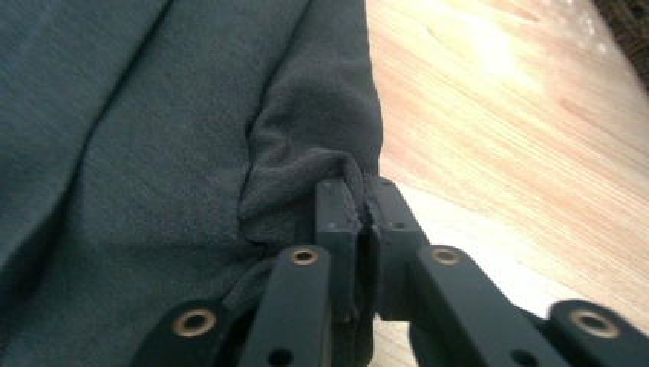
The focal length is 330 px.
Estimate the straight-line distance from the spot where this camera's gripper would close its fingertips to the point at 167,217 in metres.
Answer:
0.069

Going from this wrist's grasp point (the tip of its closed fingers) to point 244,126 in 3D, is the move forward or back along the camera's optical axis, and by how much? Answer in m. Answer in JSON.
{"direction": "forward", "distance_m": 0.041}

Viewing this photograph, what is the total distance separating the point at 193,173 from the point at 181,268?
0.038m

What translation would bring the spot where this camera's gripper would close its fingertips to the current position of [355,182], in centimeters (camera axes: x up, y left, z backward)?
(0.7, -0.2, -0.3)

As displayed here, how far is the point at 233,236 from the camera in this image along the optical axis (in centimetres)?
12.4

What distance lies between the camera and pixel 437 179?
17.6 centimetres

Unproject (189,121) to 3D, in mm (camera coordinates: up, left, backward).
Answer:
(27, 60, -147)

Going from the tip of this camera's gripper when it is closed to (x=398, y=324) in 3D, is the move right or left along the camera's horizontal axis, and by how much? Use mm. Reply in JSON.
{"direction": "right", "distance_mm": 25}

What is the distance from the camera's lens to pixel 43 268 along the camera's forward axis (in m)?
0.127

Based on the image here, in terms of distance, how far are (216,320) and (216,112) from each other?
0.112 metres

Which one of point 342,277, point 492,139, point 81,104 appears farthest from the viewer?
point 492,139

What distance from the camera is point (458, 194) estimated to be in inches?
6.80

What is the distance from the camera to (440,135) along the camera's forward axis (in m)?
0.185

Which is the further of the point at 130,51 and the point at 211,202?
the point at 130,51

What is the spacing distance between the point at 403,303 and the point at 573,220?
0.456ft

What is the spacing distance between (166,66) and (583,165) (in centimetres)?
22.4

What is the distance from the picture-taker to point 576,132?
0.616 ft

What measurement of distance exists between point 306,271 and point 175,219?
0.077 m

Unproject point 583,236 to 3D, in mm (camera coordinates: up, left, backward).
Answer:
(-27, -130, -166)

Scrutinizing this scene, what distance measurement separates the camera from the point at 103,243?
0.122 m

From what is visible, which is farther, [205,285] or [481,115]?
[481,115]

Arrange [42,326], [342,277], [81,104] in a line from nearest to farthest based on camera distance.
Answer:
1. [342,277]
2. [42,326]
3. [81,104]

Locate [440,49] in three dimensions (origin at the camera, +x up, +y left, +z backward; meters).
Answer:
(0.084, -0.073, -0.208)

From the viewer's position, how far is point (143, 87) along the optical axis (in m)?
0.156

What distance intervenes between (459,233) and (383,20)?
14.3 cm

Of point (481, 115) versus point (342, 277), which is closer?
point (342, 277)

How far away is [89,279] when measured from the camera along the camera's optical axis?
0.123m
